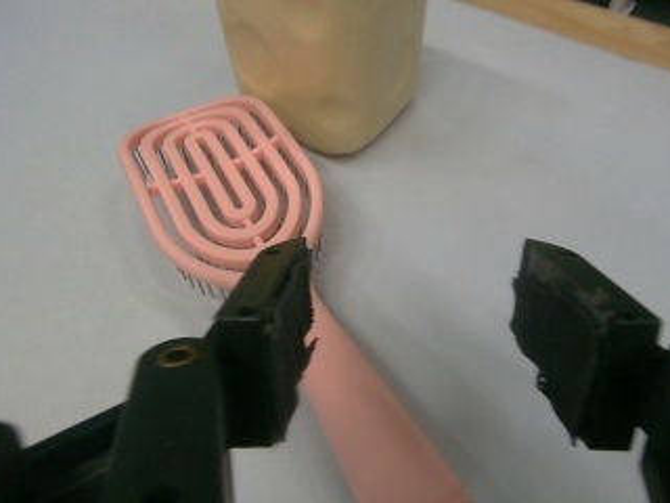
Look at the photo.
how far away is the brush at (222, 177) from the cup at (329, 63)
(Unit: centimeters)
Straight line: 7 cm.
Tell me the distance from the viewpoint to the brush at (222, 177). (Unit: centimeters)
Depth: 21 cm.
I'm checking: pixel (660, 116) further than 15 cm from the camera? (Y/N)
Y.
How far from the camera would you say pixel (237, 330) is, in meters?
The camera is 0.07 m from pixel (237, 330).
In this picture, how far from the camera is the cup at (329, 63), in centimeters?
Looks like 20 cm.
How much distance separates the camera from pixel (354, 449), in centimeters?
Its depth is about 14 cm.
